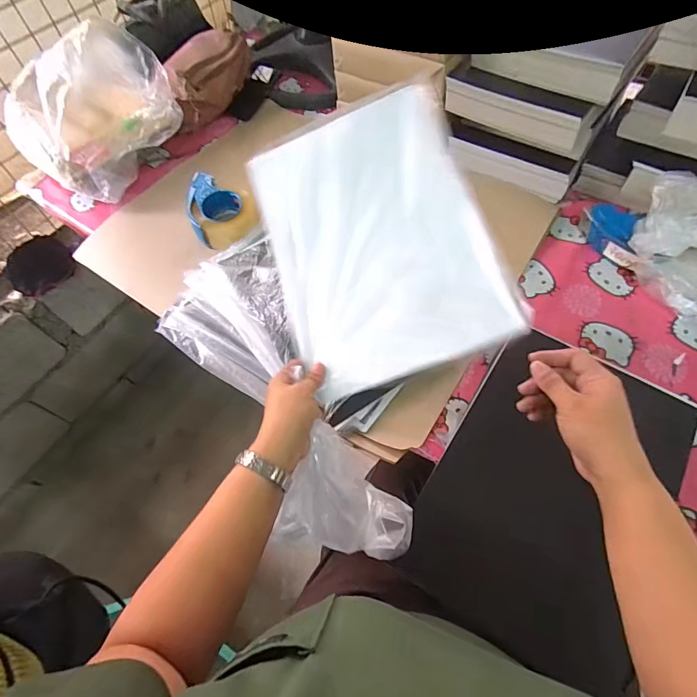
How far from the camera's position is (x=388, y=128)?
55.2cm

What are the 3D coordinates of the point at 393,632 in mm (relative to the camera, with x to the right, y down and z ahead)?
(28, 178, 253)

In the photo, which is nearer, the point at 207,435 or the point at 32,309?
the point at 32,309

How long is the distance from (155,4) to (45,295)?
755 millimetres

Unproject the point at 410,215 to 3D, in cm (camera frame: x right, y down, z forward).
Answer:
(7.9, -17.0, 51.7)

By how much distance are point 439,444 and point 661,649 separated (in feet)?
0.996

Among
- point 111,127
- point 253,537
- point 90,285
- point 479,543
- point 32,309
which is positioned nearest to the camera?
point 253,537

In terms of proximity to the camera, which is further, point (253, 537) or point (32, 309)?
point (32, 309)

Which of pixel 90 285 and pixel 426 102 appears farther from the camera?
pixel 90 285

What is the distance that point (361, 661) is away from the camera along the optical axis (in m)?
0.224

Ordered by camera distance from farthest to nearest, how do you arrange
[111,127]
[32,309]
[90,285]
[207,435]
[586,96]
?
[207,435]
[90,285]
[32,309]
[111,127]
[586,96]

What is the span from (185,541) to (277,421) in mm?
139

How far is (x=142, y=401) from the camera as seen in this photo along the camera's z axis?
141.4 centimetres

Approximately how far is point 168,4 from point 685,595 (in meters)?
1.346

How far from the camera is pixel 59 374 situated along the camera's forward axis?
1156 mm

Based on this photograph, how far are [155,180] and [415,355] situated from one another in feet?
2.521

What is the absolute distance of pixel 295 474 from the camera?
47.2cm

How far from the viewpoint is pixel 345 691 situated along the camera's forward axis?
8.02 inches

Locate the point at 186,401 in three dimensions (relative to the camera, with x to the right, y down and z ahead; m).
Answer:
(-0.490, 0.161, 1.224)

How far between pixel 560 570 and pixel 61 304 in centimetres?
123.5

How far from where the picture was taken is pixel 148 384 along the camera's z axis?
55.67 inches

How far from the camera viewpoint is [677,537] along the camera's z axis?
0.309m

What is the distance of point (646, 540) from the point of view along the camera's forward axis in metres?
0.314
